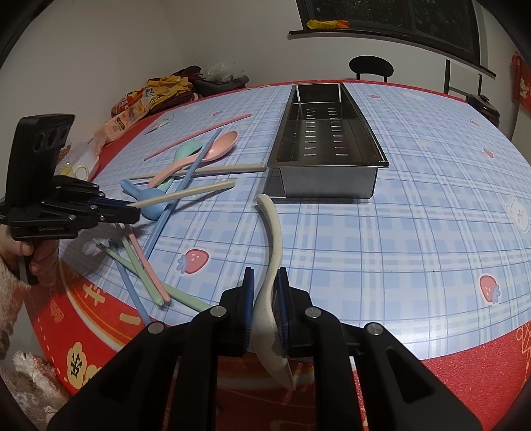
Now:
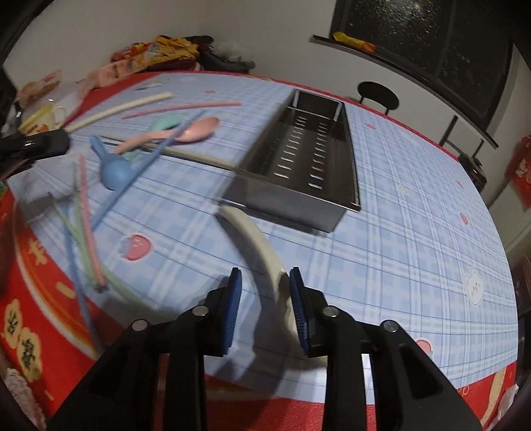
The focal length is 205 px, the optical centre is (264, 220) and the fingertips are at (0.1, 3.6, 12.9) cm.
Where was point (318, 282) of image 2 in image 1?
[372, 244]
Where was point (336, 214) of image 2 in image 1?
[369, 177]
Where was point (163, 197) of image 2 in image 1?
[207, 211]
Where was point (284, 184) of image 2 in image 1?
[314, 163]
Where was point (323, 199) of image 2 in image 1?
[352, 165]
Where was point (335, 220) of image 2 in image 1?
[371, 185]
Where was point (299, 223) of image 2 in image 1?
[338, 197]
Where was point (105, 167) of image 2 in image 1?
[142, 203]
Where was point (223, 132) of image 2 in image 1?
[244, 142]
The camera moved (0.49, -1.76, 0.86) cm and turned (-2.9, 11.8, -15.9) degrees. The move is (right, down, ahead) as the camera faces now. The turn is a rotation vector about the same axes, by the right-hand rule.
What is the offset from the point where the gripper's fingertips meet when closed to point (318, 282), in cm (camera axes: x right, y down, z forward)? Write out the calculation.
In image 1: (372, 244)
Lens distortion: large, but it has little effect on this depth
Without the rotation = (372, 244) rotated by (2.9, -11.8, 15.9) degrees = (314, 253)
Disparity in y = 253 - 282 = -29 px
Pixels from centre = 253 - 220 = 33 px
Depth = (focal length * move down - pixels from centre * move ahead) / disparity = (205 * (-1.76) - 33 * 0.86) / (-29) = (-360.8 - 28.38) / (-29) = -389.18 / (-29) = 13.4 cm
Right of the camera ≈ 3.8 cm
Down from the camera ≈ 4.3 cm
Offset = (right, down, depth) - fingertips = (3.8, 4.3, 13.4) - (0.1, 3.6, 12.9) = (3.7, 0.7, 0.5) cm
Would the fingertips close on that exact spot? maybe
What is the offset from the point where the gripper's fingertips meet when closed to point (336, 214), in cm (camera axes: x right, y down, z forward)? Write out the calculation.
In image 1: (369, 177)
Lens distortion: large, but it has little effect on this depth
Without the rotation = (369, 177) rotated by (2.9, -11.8, 15.9) degrees = (330, 193)
Disparity in y = 193 - 214 = -21 px
Pixels from centre = 193 - 220 = -27 px
Depth = (focal length * move down - pixels from centre * move ahead) / disparity = (205 * (-1.76) - (-27) * 0.86) / (-21) = (-360.8 - (-23.22)) / (-21) = -337.58 / (-21) = 16.1 cm
Right of the camera ≈ 5.9 cm
Down from the camera ≈ -0.5 cm
Offset = (right, down, depth) - fingertips = (5.9, -0.5, 16.1) - (0.1, 3.6, 12.9) = (5.8, -4.1, 3.2) cm
Would the fingertips close on that exact spot? no
